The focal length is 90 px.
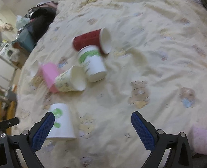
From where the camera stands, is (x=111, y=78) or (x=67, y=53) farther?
(x=67, y=53)

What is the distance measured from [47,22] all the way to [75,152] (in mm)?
1181

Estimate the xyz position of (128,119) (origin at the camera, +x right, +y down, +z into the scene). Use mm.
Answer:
(56, 76, 186)

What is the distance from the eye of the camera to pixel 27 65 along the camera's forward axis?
35.8 centimetres

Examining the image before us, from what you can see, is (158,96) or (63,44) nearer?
(158,96)

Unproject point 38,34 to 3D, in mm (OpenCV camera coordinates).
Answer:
(-519, -425, 551)

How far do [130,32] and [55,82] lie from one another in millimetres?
309

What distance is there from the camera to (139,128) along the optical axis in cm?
8.8

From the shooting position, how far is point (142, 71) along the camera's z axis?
23.3 cm

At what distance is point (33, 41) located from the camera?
19.84 inches

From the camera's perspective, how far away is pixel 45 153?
167 mm

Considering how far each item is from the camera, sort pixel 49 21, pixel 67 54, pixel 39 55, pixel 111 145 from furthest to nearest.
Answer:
pixel 49 21, pixel 39 55, pixel 67 54, pixel 111 145

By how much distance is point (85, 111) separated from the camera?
0.220m

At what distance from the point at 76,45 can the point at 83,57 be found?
0.299 ft

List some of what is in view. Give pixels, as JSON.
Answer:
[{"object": "pink cloth", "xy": [203, 141]}]

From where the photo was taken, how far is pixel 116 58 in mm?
280

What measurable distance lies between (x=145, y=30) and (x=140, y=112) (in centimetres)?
29.3

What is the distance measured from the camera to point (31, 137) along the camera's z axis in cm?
5.1
